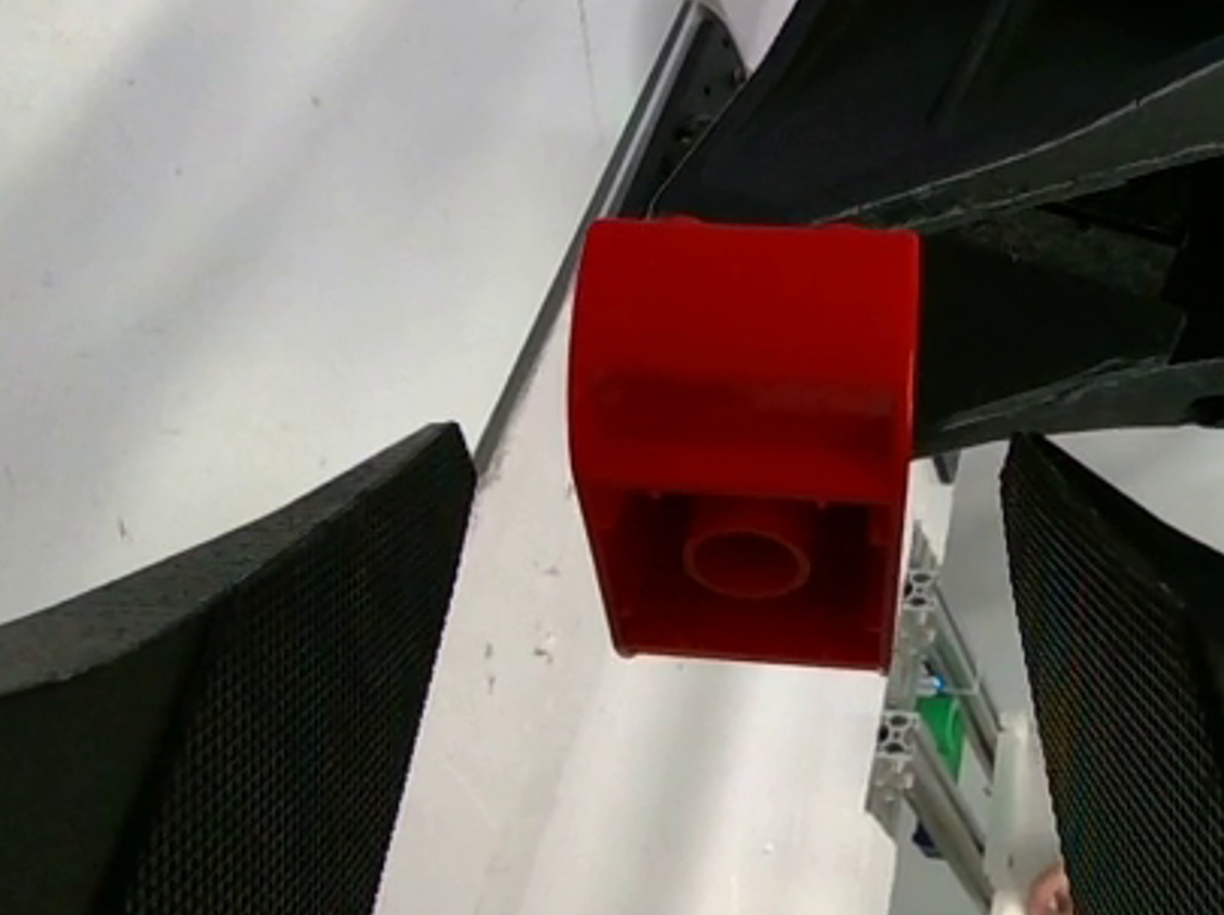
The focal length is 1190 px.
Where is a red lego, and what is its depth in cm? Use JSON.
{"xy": [744, 439], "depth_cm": 10.7}
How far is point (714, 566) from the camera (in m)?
0.12
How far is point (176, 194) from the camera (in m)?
0.33
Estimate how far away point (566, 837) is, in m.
0.50
